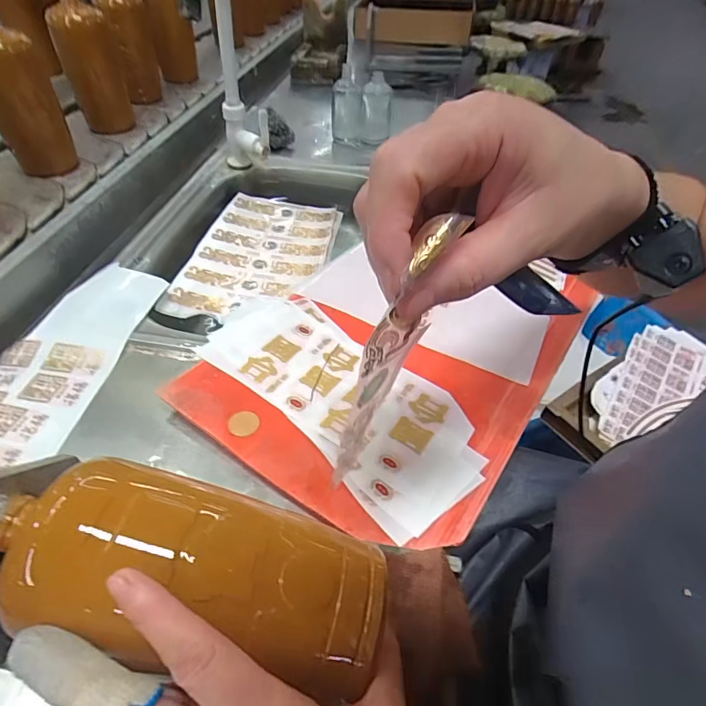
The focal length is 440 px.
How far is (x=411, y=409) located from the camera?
0.384m

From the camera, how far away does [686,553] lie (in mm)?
172

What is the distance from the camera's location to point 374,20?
1.162 metres

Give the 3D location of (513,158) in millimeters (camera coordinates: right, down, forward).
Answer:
(58, -70, 158)

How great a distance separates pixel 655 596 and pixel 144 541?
21.7 centimetres

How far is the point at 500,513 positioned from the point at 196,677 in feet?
1.044

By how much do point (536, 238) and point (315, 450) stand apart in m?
0.244

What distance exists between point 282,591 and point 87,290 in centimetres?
45.6

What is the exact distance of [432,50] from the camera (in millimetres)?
1253

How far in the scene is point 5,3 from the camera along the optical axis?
81.7 centimetres

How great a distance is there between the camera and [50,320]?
18.38 inches

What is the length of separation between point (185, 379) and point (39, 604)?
229mm

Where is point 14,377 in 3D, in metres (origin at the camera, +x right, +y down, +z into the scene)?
(-0.325, 0.023, 0.418)

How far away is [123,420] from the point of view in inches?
42.45

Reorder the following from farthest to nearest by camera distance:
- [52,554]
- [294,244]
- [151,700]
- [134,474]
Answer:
1. [294,244]
2. [134,474]
3. [52,554]
4. [151,700]

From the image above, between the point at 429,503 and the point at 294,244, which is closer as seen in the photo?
the point at 429,503

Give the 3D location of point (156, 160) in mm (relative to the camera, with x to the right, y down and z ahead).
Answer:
(-309, -303, 685)

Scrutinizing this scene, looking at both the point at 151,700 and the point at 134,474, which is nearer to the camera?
the point at 151,700

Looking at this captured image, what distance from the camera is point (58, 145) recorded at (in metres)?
0.632

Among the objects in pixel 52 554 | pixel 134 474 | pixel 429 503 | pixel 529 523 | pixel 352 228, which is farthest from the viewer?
pixel 352 228

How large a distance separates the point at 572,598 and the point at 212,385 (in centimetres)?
30.8

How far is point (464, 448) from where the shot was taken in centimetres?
36.4

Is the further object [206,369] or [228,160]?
[228,160]
